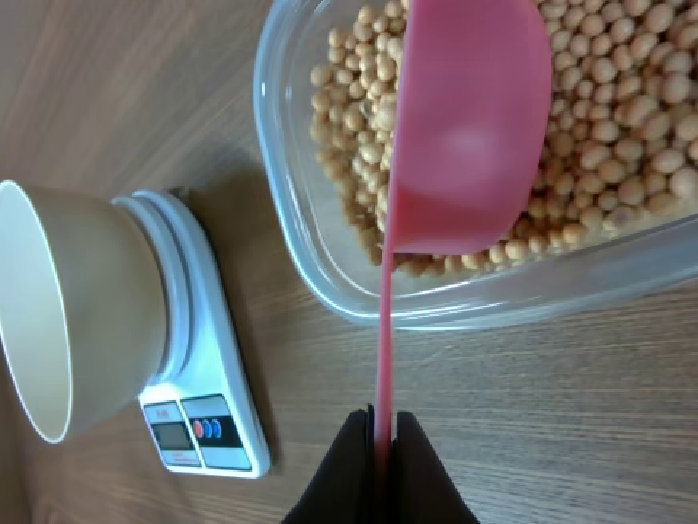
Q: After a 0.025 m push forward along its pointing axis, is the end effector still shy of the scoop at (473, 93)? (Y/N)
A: Y
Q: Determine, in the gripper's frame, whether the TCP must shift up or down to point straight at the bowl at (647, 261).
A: up
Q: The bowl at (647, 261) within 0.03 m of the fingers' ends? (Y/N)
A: N
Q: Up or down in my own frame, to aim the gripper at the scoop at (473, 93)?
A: up
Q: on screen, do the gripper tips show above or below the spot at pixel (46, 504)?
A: above
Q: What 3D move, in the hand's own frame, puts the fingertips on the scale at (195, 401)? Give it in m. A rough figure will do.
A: 0.14 m to the left, 0.16 m down, 0.19 m forward
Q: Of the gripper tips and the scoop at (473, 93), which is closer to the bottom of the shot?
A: the gripper tips
